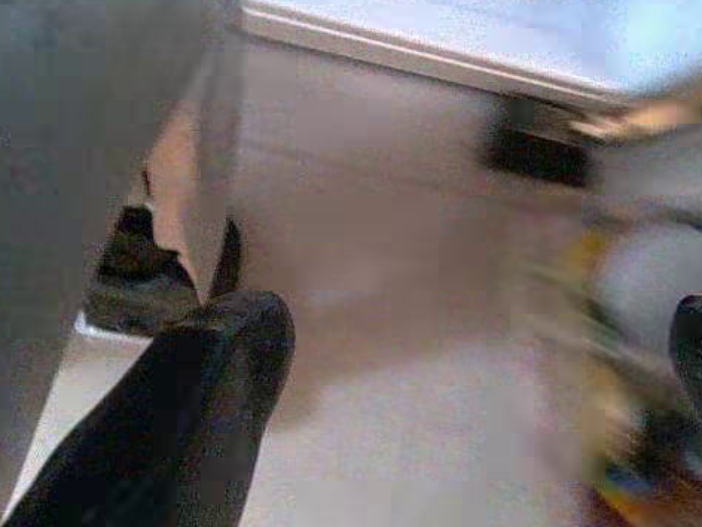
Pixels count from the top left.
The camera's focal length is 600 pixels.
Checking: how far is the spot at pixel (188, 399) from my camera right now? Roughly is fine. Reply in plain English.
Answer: Looks like 7 cm.
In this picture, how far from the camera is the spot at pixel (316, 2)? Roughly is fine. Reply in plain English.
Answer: Depth: 49 cm.
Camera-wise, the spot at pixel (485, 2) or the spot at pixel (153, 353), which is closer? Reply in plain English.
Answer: the spot at pixel (153, 353)
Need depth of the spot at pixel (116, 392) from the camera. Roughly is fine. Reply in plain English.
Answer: It's about 7 cm away.
